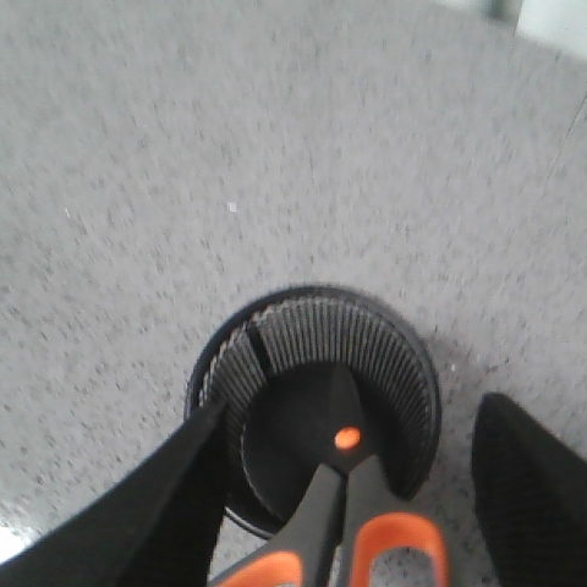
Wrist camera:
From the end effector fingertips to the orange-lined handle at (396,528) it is 0.027 m.
